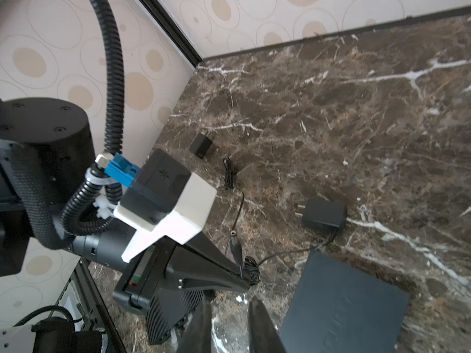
Q1. how far in front of the tool tip is the plug at <323, 216>, along the approach
Roughly is fine.
A1. around 17 cm

Q2. Looking at the image, how far left or right of the fingertips is the plug at <323, 216>? Roughly is fine.
A2. right: 12 cm

